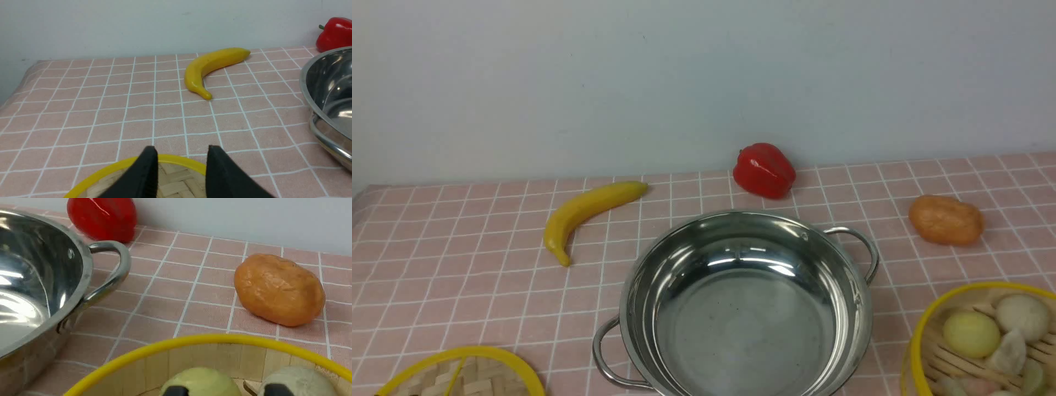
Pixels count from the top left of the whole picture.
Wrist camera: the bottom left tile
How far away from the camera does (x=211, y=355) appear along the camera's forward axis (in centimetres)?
31.7

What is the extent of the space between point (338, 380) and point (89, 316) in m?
0.243

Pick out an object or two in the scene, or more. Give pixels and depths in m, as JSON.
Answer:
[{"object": "steamer", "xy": [204, 359], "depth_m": 0.316}]

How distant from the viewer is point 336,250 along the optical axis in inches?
22.23

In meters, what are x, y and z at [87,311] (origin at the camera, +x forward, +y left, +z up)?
(0.432, 0.086, -0.015)

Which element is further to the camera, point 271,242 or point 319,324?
point 271,242

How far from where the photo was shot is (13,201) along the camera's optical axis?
660 millimetres

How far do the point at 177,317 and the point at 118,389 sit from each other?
148 mm

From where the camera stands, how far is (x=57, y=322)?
30.6 centimetres

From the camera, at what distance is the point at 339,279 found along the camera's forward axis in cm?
49.3

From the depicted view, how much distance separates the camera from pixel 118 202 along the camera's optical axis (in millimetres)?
541

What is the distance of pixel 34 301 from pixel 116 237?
0.150 meters

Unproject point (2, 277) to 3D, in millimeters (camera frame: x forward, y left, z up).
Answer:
(452, 174, 20)

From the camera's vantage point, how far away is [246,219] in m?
0.576

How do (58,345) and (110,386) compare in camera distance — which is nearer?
(110,386)

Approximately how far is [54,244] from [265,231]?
0.284m

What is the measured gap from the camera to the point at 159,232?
0.591 metres

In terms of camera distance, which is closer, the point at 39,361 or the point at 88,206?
the point at 39,361
